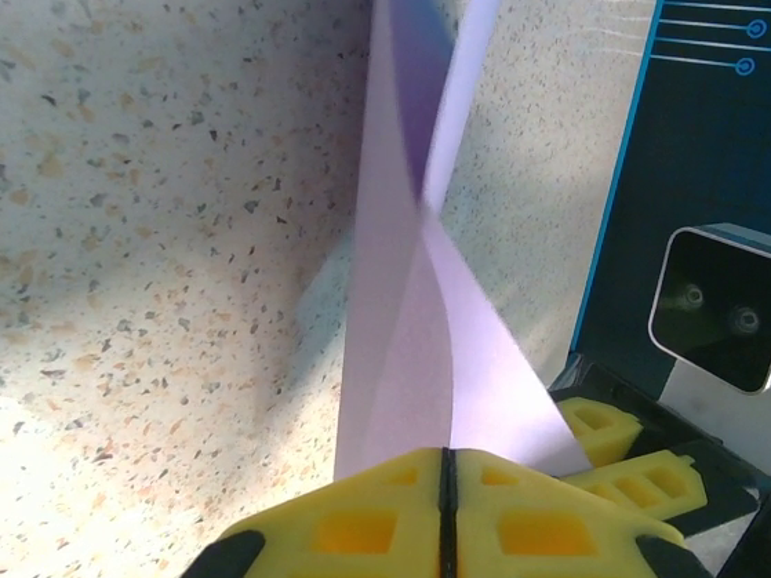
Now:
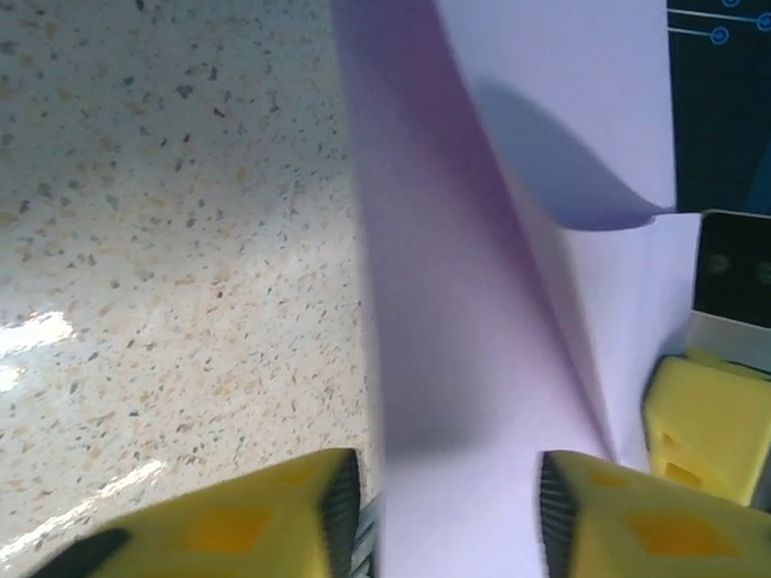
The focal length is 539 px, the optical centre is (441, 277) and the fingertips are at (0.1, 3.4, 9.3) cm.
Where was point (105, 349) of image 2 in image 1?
[174, 465]
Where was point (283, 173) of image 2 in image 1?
[338, 264]
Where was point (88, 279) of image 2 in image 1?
[161, 401]
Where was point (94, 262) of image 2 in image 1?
[166, 384]
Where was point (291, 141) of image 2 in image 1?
[346, 233]
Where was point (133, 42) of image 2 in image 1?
[206, 170]
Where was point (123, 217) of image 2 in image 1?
[193, 336]
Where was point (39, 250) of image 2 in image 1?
[118, 383]
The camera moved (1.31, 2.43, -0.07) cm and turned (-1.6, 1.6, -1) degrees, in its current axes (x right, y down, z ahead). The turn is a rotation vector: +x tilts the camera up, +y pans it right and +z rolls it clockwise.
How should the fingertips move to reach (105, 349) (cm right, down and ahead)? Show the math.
Match in image 1: (174, 465)
Lens distortion: small
Without the rotation = (174, 465) rotated by (1.6, -1.6, 1) degrees = (154, 446)
Disparity in y = 446 - 349 = 97 px
Pixels from centre = 446 - 277 = 169 px
Depth = (focal length * move down - pixels from centre * move ahead) / disparity = (539 * 2.43 - 169 * (-0.07)) / 97 = (1309.77 - (-11.83)) / 97 = 1321.6 / 97 = 13.6 cm
Right of the camera = (x - centre x) * depth / focal length = (105 - 441) * 13.6 / 539 = -8.5 cm
Down from the camera = (y - centre y) * depth / focal length = (349 - 277) * 13.6 / 539 = 1.8 cm
From the fingertips = (right, down, depth) - fingertips = (-8.5, 1.8, 13.6) - (0.1, 3.4, 9.3) = (-8.6, -1.6, 4.3) cm
Between the fingers? no
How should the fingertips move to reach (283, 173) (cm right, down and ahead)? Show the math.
Match in image 1: (338, 264)
Lens distortion: small
Without the rotation = (338, 264) rotated by (1.6, -1.6, 1) degrees = (323, 247)
Disparity in y = 247 - 173 = 74 px
Pixels from centre = 247 - 277 = -30 px
Depth = (focal length * move down - pixels from centre * move ahead) / disparity = (539 * 2.43 - (-30) * (-0.07)) / 74 = (1309.77 - 2.1) / 74 = 1307.67 / 74 = 17.7 cm
Right of the camera = (x - centre x) * depth / focal length = (283 - 441) * 17.7 / 539 = -5.2 cm
Down from the camera = (y - centre y) * depth / focal length = (173 - 277) * 17.7 / 539 = -3.4 cm
From the fingertips = (right, down, depth) - fingertips = (-5.2, -3.4, 17.7) - (0.1, 3.4, 9.3) = (-5.3, -6.8, 8.4) cm
Between the fingers? no
